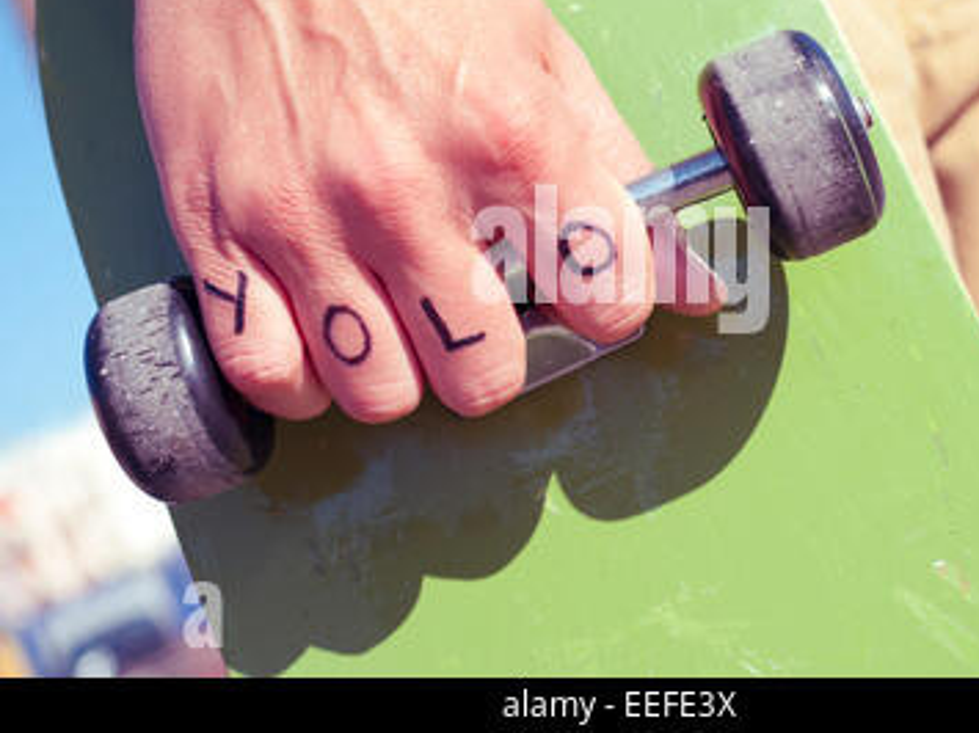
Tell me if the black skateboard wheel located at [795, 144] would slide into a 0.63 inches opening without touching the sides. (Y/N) N
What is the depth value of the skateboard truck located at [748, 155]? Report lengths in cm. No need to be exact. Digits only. 40
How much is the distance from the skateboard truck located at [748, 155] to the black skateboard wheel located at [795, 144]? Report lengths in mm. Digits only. 11
